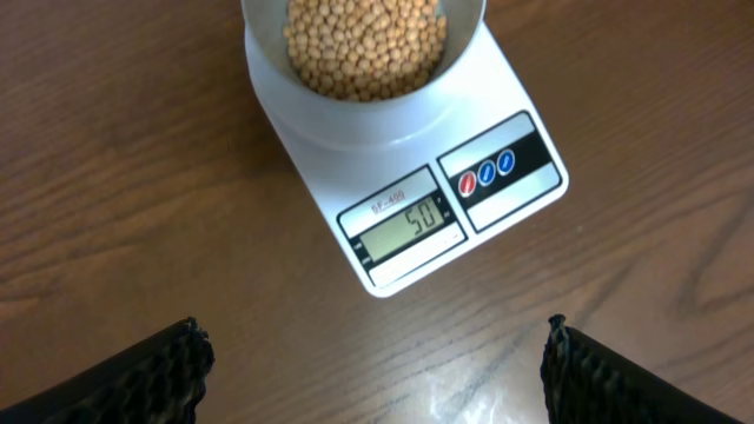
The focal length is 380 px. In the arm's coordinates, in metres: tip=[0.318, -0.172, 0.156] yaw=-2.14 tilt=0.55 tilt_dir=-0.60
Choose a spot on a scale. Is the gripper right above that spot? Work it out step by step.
Scale: at (420, 194)
Where the gripper would land: (373, 287)
Offset right in the image ≈ 0.029 m
Offset up in the image ≈ 0.059 m
Image right, in the arm's axes = (cos(yaw), sin(yaw)) = (cos(-2.14), sin(-2.14)) = (-0.539, -0.842)
Image up, in the arm's axes = (-sin(yaw), cos(yaw)) = (0.842, -0.539)
Move = offset right · image right + offset up · image up = 0.029 · (-0.539, -0.842) + 0.059 · (0.842, -0.539) = (0.034, -0.056) m
New position = tip + move = (0.318, -0.172) + (0.034, -0.056) = (0.352, -0.228) m
Length of the move = √(0.034² + (-0.056)²) = 0.066 m
Lined up (within 0.02 m)? 0.066 ≥ 0.02, so no
